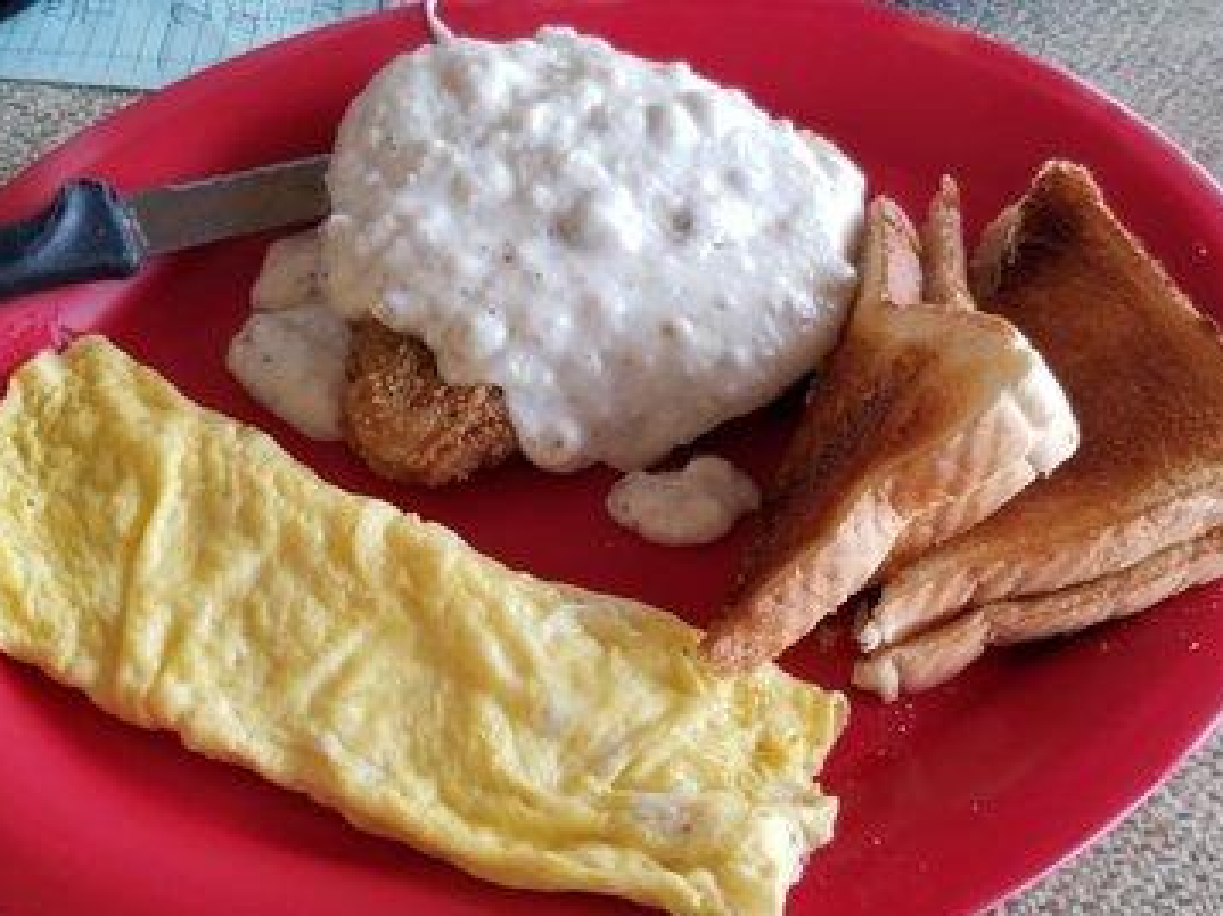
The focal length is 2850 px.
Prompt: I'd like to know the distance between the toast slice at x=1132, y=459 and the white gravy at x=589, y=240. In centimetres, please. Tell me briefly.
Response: Looks like 12.0 centimetres.

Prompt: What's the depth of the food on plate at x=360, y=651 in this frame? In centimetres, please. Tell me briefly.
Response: 55.1 centimetres.

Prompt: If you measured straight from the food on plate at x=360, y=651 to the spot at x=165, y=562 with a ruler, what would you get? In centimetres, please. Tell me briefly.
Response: 4.6 centimetres or so.

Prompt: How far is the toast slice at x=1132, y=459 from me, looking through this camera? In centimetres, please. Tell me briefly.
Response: 57.3 centimetres, roughly.

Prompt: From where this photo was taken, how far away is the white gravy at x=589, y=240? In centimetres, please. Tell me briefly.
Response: Around 59.5 centimetres.

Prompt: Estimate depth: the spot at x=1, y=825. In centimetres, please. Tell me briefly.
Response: It's about 52.3 centimetres away.

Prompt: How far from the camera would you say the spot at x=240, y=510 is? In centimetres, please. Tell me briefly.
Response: 57.3 centimetres or so.

